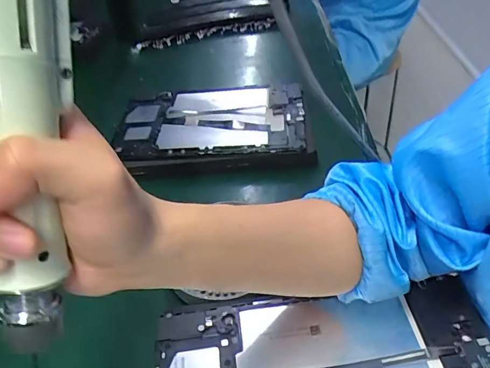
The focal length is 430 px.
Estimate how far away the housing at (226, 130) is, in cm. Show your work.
Opposite edges: (110, 142), (310, 128)
Actual size: about 25.6 cm
Size in the image = sqrt((310 - 110)^2 + (142 - 128)^2) = 200 px
Depth = focal length * actual size / size in the image = 430 * 25.6 / 200 = 55.0 cm
